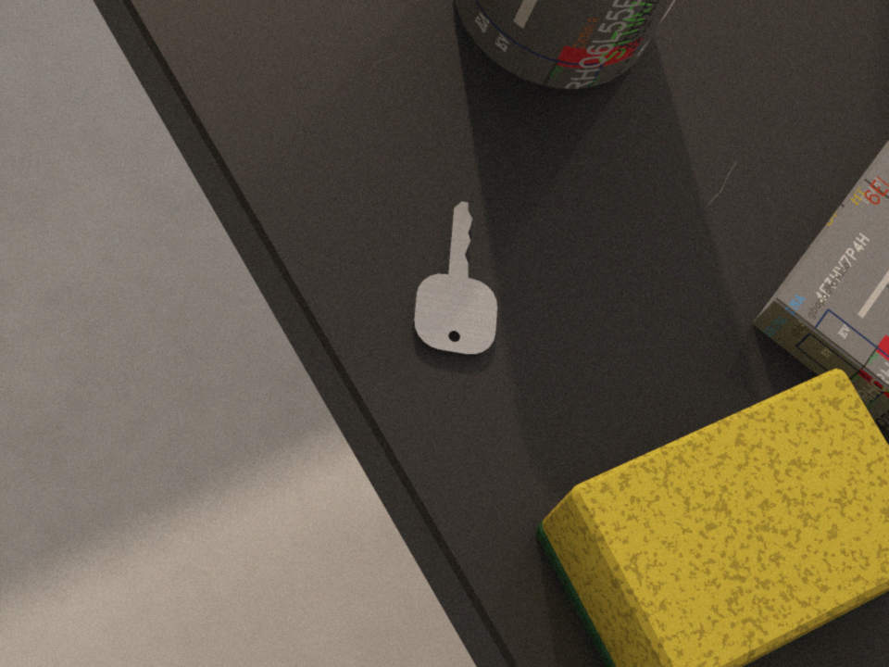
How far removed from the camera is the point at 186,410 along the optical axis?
121.8cm

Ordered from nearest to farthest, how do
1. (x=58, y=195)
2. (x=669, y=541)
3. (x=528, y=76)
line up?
(x=669, y=541), (x=528, y=76), (x=58, y=195)

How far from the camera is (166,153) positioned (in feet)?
4.235

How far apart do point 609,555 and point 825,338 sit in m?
0.124

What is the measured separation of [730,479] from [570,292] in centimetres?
9.4

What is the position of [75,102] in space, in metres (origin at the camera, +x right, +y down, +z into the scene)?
(-0.263, -0.165, 1.290)

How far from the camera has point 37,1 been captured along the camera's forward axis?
4.314ft

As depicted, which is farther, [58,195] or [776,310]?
[58,195]

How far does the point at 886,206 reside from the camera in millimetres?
628

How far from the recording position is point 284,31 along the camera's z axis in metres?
0.622

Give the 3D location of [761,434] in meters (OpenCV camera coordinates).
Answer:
(0.098, 0.031, 0.556)

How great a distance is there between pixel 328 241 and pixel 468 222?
1.89 inches

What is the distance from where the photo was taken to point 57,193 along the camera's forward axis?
125.9cm

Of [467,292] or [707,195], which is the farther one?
[707,195]

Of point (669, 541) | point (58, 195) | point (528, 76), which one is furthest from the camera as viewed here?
point (58, 195)

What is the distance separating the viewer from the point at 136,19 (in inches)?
24.07

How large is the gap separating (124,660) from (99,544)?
0.254 feet

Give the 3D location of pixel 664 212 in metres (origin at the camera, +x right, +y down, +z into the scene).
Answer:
(0.077, -0.042, 0.629)

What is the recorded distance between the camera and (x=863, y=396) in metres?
0.611

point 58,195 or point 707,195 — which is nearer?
point 707,195

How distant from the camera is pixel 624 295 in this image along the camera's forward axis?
0.612 meters

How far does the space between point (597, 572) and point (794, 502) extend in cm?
6.5

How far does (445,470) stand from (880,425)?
0.508 feet
